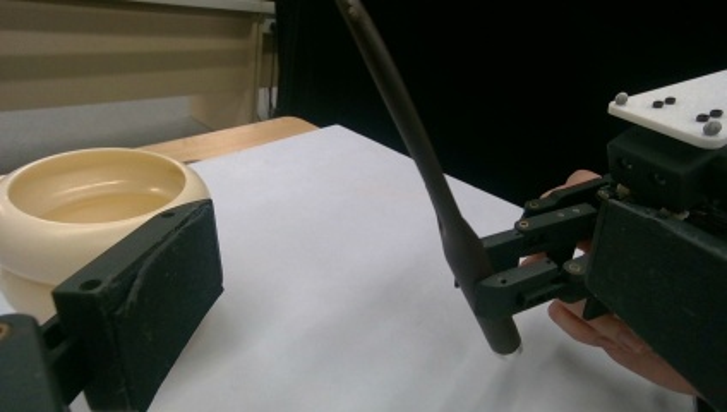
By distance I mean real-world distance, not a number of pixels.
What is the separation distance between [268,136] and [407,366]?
0.42 metres

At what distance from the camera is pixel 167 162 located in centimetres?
22.8

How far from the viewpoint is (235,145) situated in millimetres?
525

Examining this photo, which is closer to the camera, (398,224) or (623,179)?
(623,179)

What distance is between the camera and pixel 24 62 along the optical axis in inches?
45.25

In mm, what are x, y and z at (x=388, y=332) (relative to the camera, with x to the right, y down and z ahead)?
(19, 94, 278)

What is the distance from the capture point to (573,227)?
0.679 ft

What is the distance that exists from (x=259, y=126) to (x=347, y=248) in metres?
0.34

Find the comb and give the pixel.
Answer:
[429,181]

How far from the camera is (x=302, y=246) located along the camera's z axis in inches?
13.50

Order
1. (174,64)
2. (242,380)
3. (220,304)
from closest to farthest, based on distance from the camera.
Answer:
1. (242,380)
2. (220,304)
3. (174,64)

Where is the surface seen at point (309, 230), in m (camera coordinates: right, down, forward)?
(-0.053, 0.024, 0.365)

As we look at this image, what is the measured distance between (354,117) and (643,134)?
126.9cm

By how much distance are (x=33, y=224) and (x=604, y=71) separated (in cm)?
102.5

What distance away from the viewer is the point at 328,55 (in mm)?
1374

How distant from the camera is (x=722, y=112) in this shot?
16.3 cm

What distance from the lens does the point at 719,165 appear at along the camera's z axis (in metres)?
0.17

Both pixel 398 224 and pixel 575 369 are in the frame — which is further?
pixel 398 224
